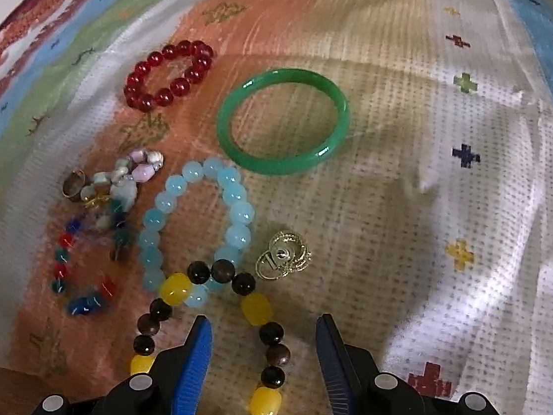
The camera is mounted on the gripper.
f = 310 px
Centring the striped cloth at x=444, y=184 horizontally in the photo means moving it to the left.
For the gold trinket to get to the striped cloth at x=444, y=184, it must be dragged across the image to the right.
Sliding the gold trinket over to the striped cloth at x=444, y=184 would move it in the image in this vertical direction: up.
